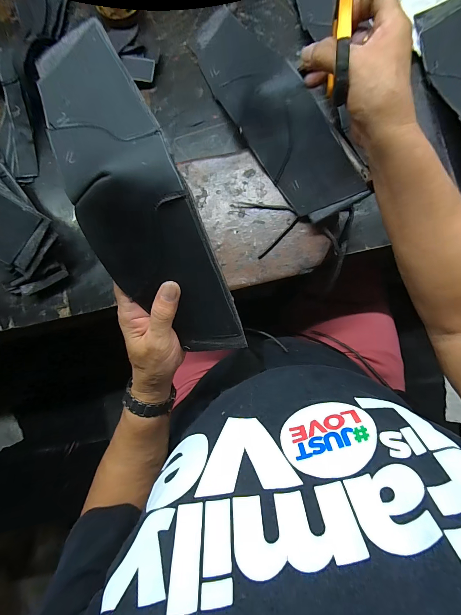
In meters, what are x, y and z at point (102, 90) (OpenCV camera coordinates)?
(-0.105, -0.178, 0.232)

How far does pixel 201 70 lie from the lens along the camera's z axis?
0.384 m

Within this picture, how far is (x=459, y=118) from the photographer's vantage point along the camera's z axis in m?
0.345

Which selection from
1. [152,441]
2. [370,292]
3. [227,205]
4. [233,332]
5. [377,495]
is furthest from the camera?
[370,292]

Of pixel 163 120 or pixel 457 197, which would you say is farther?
pixel 163 120

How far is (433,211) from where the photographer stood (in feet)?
0.817

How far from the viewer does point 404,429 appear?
0.653 feet

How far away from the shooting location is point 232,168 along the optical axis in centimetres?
35.6

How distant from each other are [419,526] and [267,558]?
8.4 centimetres

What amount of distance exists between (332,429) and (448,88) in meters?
0.446

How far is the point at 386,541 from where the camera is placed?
15.2 cm

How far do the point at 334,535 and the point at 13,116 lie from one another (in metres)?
0.555

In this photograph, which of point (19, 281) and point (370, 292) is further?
point (370, 292)

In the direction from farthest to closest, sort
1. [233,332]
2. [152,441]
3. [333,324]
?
[333,324] → [152,441] → [233,332]

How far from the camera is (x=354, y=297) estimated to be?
0.564 meters

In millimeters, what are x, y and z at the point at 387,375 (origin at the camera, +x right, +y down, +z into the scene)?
(239, 102, 427)

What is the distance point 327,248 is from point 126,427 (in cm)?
30.7

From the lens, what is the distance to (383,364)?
43.2 centimetres

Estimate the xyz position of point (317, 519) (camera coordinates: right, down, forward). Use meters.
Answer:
(0.053, 0.128, 0.171)

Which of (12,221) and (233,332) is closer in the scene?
(233,332)

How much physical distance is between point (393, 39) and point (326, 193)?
12.9 centimetres

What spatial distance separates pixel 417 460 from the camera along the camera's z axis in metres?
0.179

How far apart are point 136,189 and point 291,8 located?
0.409 m
